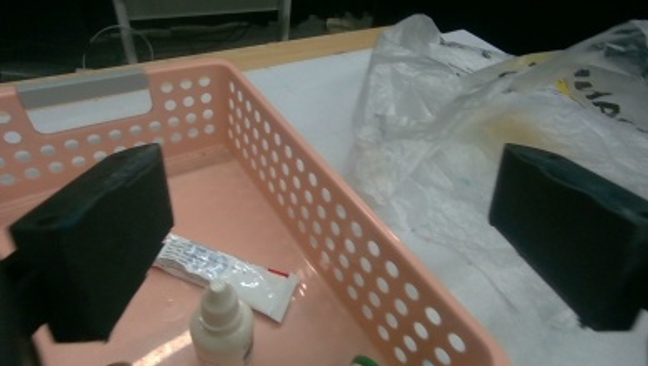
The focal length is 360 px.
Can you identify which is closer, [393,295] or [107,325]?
[107,325]

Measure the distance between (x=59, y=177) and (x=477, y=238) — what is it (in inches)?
13.25

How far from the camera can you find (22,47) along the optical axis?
4.609 feet

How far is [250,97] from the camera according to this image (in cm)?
27.0

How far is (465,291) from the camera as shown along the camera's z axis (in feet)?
0.89

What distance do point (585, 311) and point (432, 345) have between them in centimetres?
12.5

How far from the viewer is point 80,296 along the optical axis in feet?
0.20

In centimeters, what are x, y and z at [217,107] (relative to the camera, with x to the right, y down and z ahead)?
(-9.3, -6.6, 31.2)

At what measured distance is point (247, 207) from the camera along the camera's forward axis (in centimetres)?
29.3

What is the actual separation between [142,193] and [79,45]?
1.80 meters

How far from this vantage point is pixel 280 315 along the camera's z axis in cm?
22.9

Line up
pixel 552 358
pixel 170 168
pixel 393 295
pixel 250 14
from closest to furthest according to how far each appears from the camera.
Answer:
pixel 393 295, pixel 552 358, pixel 170 168, pixel 250 14

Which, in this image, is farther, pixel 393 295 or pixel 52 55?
pixel 52 55

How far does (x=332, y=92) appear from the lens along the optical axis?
0.44 metres

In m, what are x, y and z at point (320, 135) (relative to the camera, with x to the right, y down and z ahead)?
(-0.004, -0.049, 0.374)

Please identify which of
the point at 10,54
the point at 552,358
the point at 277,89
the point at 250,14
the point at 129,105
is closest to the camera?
the point at 552,358

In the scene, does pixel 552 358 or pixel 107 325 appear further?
pixel 552 358

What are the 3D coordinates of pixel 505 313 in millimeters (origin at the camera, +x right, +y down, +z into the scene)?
(130, 94, 261)

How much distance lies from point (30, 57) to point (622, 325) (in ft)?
6.22

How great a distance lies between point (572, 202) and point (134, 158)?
0.304 feet

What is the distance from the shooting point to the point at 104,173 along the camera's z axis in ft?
0.24

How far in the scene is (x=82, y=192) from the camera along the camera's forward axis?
0.07m

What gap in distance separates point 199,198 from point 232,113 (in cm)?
7.7
